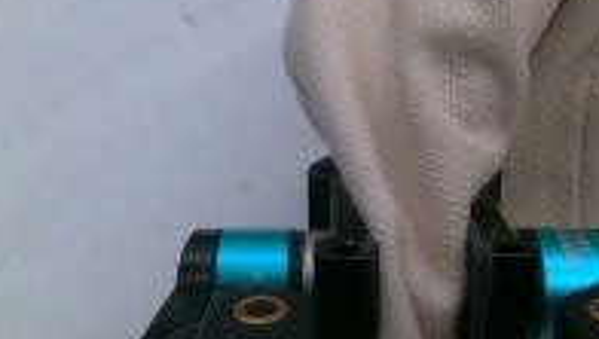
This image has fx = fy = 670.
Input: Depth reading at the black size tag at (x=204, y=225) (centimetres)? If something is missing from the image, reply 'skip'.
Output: skip
Input: Tell me if the cloth at (x=426, y=267) is nearer to the camera than 20 centimetres. Answer yes or no. If something is missing from the image, reply 'skip'.
Output: Yes
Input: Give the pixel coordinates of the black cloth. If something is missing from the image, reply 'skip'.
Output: skip
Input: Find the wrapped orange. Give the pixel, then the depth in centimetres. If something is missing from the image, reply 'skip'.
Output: skip
Input: What's the distance to the spot at pixel (x=273, y=309) from the camera position (centimetres)?
Output: 7.5 centimetres
